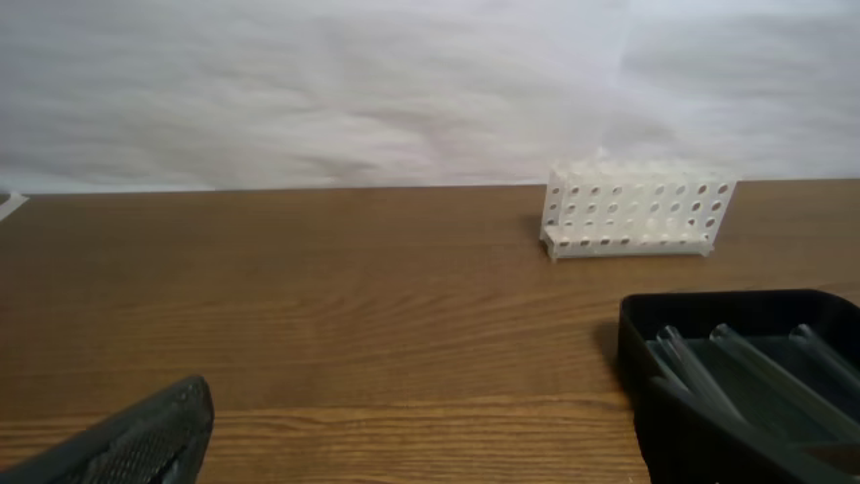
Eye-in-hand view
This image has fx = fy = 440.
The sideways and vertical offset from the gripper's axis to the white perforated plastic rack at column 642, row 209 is 0.208 metres to the right and 0.096 metres down.
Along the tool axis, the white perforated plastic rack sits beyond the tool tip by 0.364 metres.
